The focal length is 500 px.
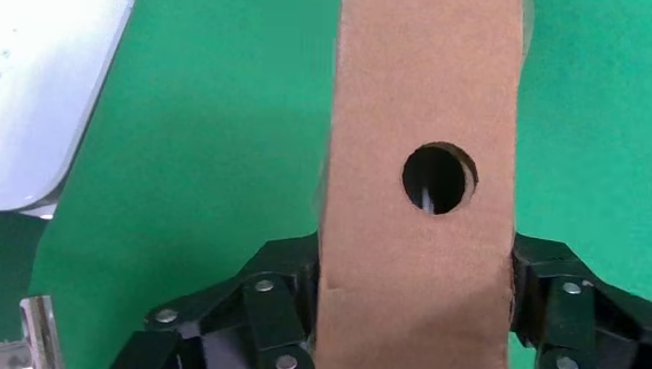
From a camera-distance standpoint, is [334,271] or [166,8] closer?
[334,271]

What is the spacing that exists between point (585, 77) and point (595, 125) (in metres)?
0.041

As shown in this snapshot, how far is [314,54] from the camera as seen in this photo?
40.9 cm

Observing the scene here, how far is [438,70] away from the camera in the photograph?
0.436 feet

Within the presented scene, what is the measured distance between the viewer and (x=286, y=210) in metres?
0.388

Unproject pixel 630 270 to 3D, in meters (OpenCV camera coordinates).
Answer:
(0.235, 0.066, 0.359)

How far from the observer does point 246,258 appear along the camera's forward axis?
38.5 centimetres

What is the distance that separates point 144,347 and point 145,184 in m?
0.319

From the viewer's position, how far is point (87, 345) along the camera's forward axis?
38.4cm

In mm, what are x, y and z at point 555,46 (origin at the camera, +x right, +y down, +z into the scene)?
(188, -113, 395)

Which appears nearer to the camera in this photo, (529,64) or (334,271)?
(334,271)

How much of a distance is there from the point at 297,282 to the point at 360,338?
0.022 metres

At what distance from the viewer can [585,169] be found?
0.376m

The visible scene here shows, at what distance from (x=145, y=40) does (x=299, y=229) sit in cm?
19.6

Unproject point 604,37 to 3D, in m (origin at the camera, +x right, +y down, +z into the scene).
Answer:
(0.229, -0.122, 0.393)

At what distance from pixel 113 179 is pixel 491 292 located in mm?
346

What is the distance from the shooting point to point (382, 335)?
0.126 meters

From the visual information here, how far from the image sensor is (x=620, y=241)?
36.4cm

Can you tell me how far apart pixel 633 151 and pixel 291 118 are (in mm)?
272

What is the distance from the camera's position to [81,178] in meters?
0.406

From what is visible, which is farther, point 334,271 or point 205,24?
point 205,24
